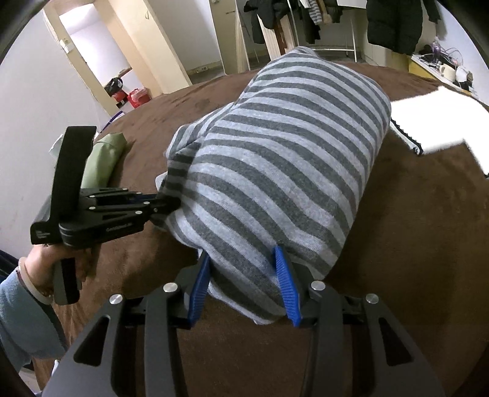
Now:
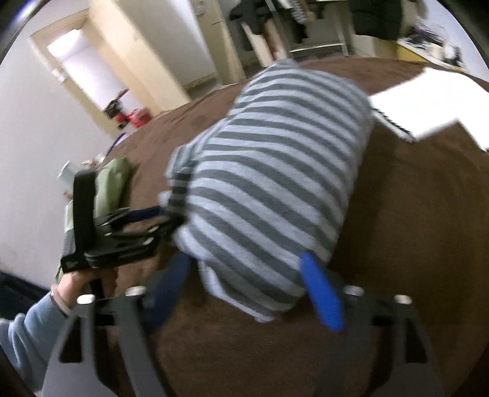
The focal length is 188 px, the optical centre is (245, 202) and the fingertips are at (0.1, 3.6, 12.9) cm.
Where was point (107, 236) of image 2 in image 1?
[89, 210]
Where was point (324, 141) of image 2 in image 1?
[344, 139]
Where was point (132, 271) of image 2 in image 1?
[117, 254]
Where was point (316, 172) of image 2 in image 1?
[333, 172]
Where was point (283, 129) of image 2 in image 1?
[301, 120]
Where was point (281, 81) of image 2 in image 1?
[300, 69]
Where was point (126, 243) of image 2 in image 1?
[112, 214]
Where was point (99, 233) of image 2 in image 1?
[82, 207]
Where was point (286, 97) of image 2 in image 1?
[305, 86]
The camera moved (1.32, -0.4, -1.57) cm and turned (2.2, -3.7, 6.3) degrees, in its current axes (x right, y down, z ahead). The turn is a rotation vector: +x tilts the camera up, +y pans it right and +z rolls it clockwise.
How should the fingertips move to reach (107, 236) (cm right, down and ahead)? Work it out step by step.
Same point in image 1: (89, 210)
Lens distortion: too large to triangulate
Depth ≈ 16.9 cm
Right of the camera ≈ -15.7 cm
Down from the camera ≈ 3.8 cm
Offset = (right, down, depth) - fingertips = (-15.7, 3.8, 16.9) - (0.1, 3.6, 12.9) = (-15.8, 0.2, 4.0) cm
Between the fingers? no
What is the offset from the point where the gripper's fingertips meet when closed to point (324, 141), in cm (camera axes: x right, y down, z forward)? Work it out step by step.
Same point in image 1: (344, 139)
Lens distortion: too large to triangulate
Depth ≈ 15.3 cm
Right of the camera ≈ 7.2 cm
Down from the camera ≈ -5.6 cm
Offset = (right, down, depth) - fingertips = (7.2, -5.6, 15.3) - (0.1, 3.6, 12.9) = (7.1, -9.2, 2.4) cm
Between the fingers? no
